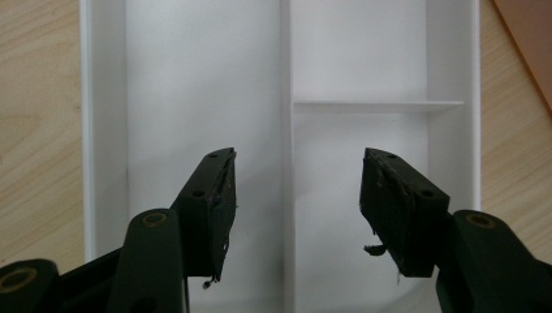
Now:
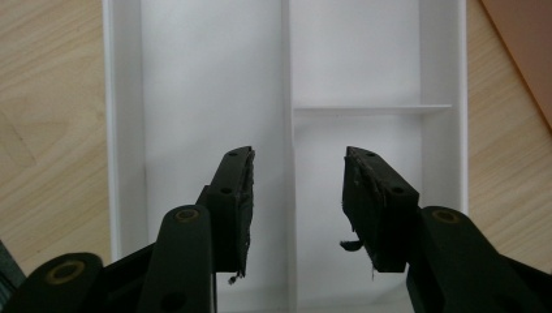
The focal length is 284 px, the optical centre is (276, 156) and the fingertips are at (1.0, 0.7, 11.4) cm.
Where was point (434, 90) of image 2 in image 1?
[442, 87]
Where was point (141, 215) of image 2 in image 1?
[121, 218]
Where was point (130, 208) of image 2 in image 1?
[109, 210]
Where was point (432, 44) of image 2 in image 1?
[440, 39]
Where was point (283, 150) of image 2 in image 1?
[281, 148]
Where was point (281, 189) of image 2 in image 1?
[279, 190]
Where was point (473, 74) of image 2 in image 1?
[481, 72]
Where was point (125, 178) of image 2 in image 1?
[102, 180]
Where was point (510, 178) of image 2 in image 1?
[520, 181]
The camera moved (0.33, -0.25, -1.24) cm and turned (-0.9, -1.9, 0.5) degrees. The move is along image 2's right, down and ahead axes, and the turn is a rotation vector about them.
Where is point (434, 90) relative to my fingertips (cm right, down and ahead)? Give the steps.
Match in image 1: (442, 87)
Lens distortion: small
With the camera's turn undone = (442, 87) rotated by (0.9, 1.9, -0.5) degrees = (455, 79)
Disparity in x = 455 − 434 = 21 px
Pixels from centre = 455 − 276 = 179 px
Depth = (focal length × move right − pixels from centre × move ahead) / disparity = (284 × 0.33 − 179 × (-1.24)) / 21 = (93.72 − (-221.96)) / 21 = 315.68 / 21 = 15.0 cm
Right of the camera = (x − centre x) × depth / focal length = (434 − 276) × 15.0 / 284 = 8.3 cm
Down from the camera = (y − centre y) × depth / focal length = (90 − 156) × 15.0 / 284 = -3.5 cm
From the fingertips = (right, down, depth) − fingertips = (8.3, -3.5, 15.0) − (1.0, 0.7, 11.4) = (7.3, -4.2, 3.6) cm
Would closing now pinch that exact spot? no
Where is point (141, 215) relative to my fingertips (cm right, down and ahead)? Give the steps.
Match in image 1: (121, 218)
Lens distortion: small
With the camera's turn undone = (121, 218) rotated by (0.9, 1.9, -0.5) degrees = (134, 214)
Disparity in x = 134 − 141 = -7 px, too small to triangulate
Depth by eye ≈ 14.1 cm
Right of the camera = (x − centre x) × depth / focal length = (141 − 276) × 14.1 / 284 = -6.7 cm
Down from the camera = (y − centre y) × depth / focal length = (215 − 156) × 14.1 / 284 = 2.9 cm
From the fingertips = (right, down, depth) − fingertips = (-6.7, 2.9, 14.1) − (1.0, 0.7, 11.4) = (-7.7, 2.2, 2.7) cm
Would closing now pinch that exact spot? no
